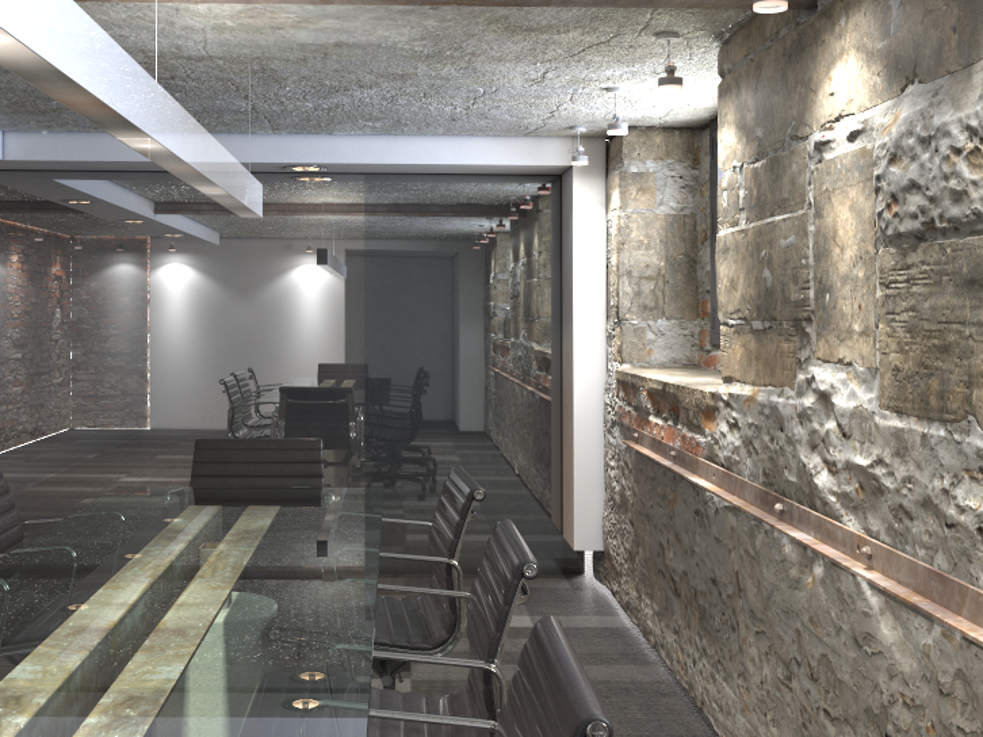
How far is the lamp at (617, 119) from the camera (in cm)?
450.5
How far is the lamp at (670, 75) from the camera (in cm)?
363.3
